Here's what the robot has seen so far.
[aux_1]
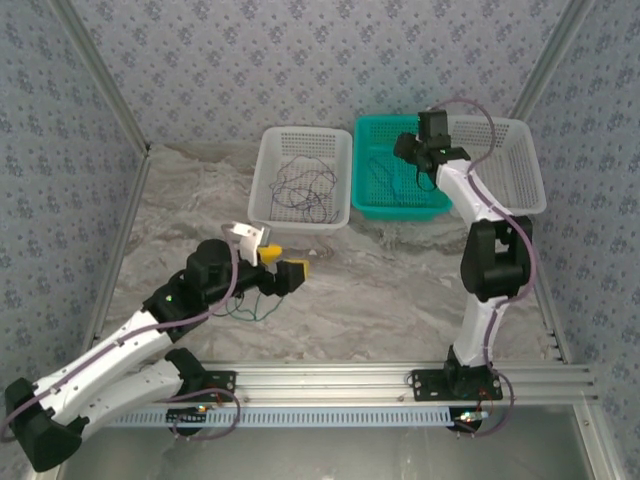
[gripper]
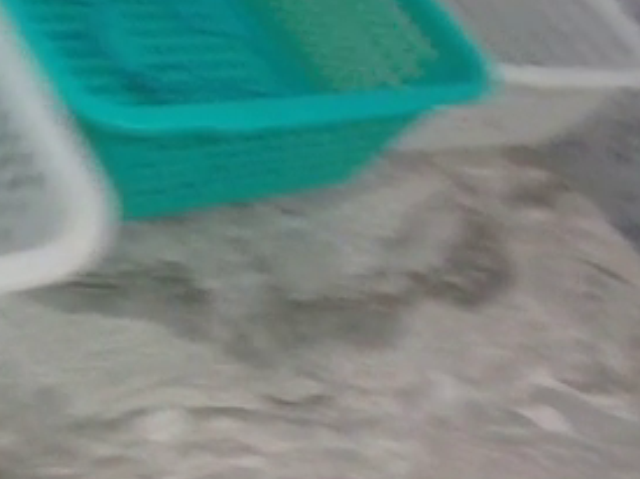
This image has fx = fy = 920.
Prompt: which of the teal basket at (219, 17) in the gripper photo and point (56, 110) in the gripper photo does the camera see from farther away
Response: teal basket at (219, 17) in the gripper photo

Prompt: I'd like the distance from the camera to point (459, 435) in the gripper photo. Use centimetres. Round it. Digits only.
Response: 47

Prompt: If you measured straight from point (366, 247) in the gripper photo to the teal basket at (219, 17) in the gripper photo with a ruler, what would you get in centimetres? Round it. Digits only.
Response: 19

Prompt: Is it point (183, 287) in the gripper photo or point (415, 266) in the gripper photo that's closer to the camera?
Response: point (183, 287) in the gripper photo

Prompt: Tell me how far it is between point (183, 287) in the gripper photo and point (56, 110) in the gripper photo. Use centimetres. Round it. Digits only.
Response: 14

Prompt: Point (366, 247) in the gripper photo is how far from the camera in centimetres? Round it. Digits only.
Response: 55

